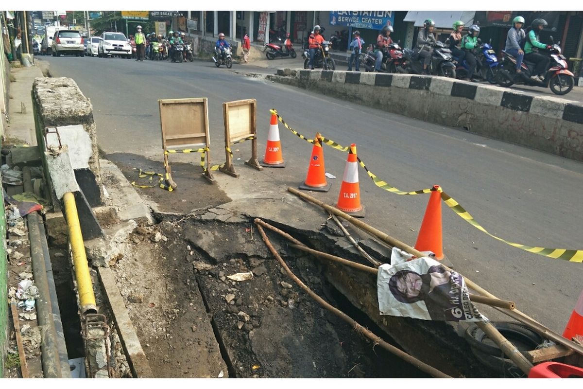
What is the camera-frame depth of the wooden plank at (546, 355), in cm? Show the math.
Edges: (529, 360), (572, 350)
Real size across the line of sight: about 26.1 cm
Apparent size = sqrt((572 - 529)^2 + (360 - 350)^2) = 44 px
Focal length: about 490 px
Depth = focal length * real size / apparent size = 490 * 26.1 / 44 = 290.7 cm
